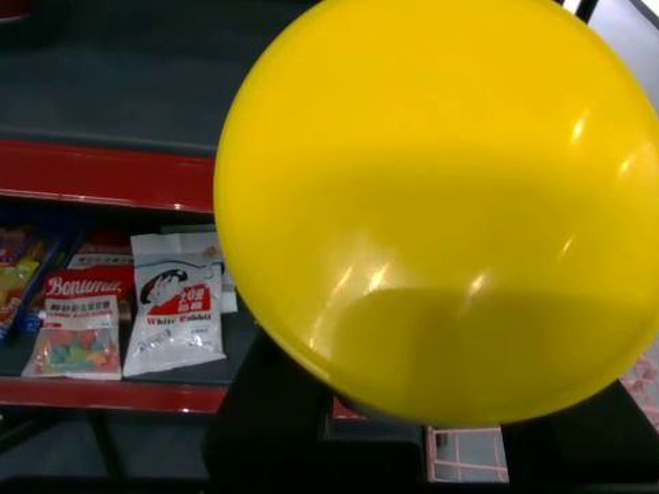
How far does the spot at pixel (110, 166) lie from the point of view of this shot? Round it.
Answer:
33 centimetres
Is the spot at pixel (11, 135) nearer to the camera than the spot at pixel (227, 47), or the other way round?
Answer:
The spot at pixel (11, 135)
Can you tell if the spot at pixel (124, 375) is closer to the camera than the spot at pixel (73, 464)?
Answer:
Yes
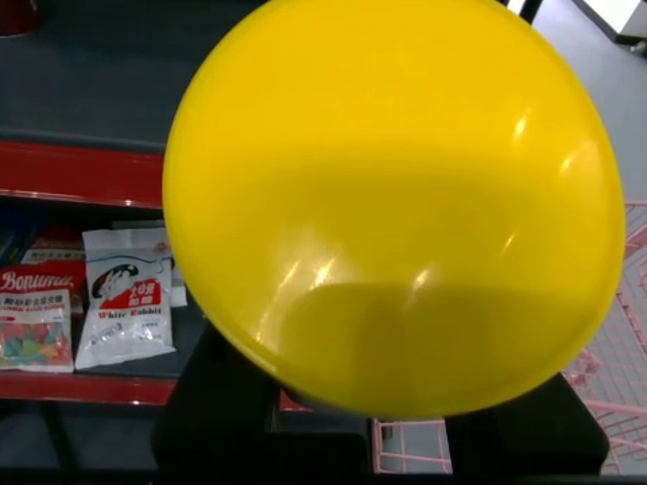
How far does the spot at pixel (0, 169) lie from the point of view of this shot? Round it.
Answer:
32 centimetres
Is the spot at pixel (97, 430) nearer to the camera than the spot at pixel (42, 303), or the other way round?
Answer:
The spot at pixel (42, 303)
Can you tell if the spot at pixel (12, 136) is closer to the camera than the spot at pixel (138, 72)?
Answer:
Yes
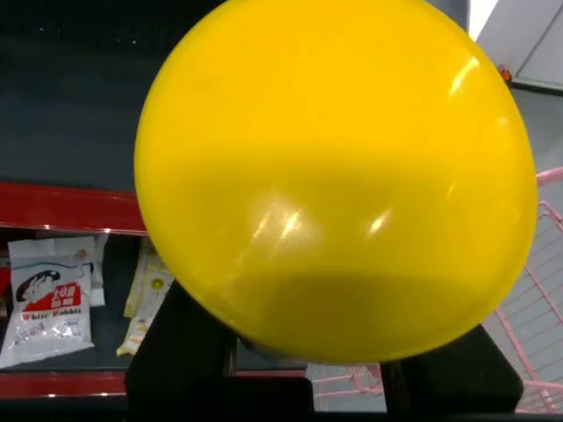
How far does the spot at pixel (55, 150) lie from the point of view of this shot? Round it.
Answer:
36 centimetres
Is the spot at pixel (58, 371) nearer to the camera than the spot at pixel (499, 39), or the other way round?
Answer:
The spot at pixel (58, 371)
Can you tell if the spot at pixel (81, 32) is closer to the camera than the spot at pixel (94, 160)?
Answer:
No
